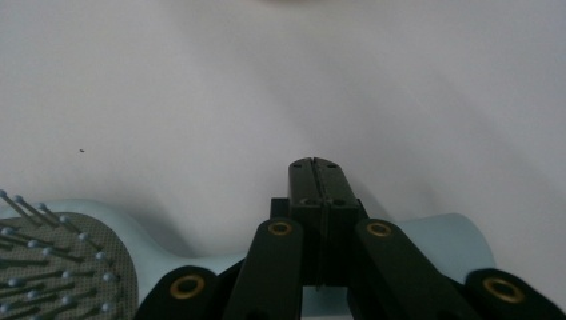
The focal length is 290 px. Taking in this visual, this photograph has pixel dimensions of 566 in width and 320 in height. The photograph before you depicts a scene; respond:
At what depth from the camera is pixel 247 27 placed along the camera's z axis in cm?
14.9

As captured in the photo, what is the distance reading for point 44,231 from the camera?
0.348 ft

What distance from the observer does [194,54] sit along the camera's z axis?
144 millimetres

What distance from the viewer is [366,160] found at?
0.414 feet

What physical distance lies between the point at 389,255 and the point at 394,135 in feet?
0.266

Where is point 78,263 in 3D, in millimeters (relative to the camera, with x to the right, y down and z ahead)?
(-61, 30, 85)

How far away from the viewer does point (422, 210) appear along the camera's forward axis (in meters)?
0.119

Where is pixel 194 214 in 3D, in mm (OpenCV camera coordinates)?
(-36, 22, 120)

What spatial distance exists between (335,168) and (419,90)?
7.2 centimetres

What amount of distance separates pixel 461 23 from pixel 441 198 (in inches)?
3.73

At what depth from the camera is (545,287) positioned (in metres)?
0.109

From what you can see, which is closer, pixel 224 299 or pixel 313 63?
pixel 224 299

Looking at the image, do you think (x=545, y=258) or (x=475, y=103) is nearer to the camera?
(x=545, y=258)

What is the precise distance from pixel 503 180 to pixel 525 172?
0.011 metres

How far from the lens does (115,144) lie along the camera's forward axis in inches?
5.13

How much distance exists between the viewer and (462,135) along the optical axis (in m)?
0.129
